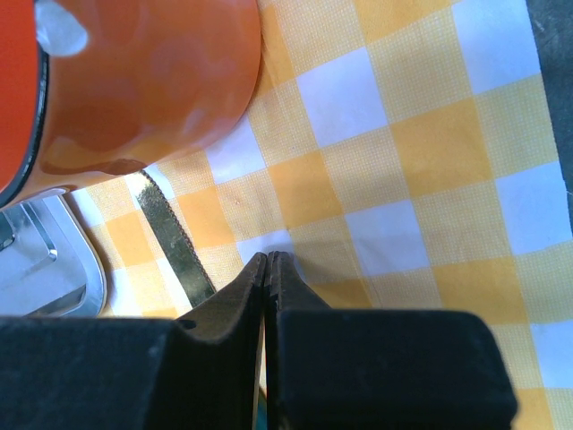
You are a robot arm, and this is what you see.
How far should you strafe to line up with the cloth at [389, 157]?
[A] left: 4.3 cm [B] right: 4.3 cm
[B]
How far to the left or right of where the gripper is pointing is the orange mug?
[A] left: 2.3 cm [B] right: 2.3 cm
[A]
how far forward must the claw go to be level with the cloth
1.0 cm
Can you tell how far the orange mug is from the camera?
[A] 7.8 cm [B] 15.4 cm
[A]
